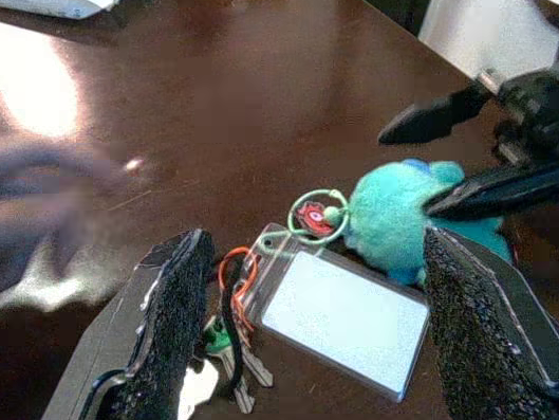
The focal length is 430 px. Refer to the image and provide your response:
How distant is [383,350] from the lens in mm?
219

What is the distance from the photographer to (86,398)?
63 mm

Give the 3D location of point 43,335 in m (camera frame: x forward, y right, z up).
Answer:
(0.216, -0.120, -0.064)

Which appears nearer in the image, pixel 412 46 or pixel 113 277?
pixel 113 277

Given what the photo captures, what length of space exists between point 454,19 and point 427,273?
0.867 metres

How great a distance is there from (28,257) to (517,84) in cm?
29.3

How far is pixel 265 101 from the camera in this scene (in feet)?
1.176

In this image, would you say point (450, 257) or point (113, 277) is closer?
point (450, 257)

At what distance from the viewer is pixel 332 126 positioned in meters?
0.337

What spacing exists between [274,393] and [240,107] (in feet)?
0.738

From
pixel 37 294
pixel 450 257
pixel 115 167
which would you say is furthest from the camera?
pixel 115 167

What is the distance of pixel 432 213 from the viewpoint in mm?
236

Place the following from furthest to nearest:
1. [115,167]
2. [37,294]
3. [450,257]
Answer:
[115,167]
[37,294]
[450,257]

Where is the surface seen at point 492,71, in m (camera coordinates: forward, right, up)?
(0.269, 0.134, 0.087)

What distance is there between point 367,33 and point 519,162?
0.273m

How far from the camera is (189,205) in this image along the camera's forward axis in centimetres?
27.6

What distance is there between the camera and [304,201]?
0.282 m

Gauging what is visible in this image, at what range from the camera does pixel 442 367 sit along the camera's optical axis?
0.313 ft

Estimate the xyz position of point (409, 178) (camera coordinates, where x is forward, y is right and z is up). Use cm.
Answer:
(25.1, 7.5, 1.8)

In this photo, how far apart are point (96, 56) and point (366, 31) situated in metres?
0.275

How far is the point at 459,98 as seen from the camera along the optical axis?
28.1 cm

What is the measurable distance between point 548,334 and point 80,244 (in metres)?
0.241
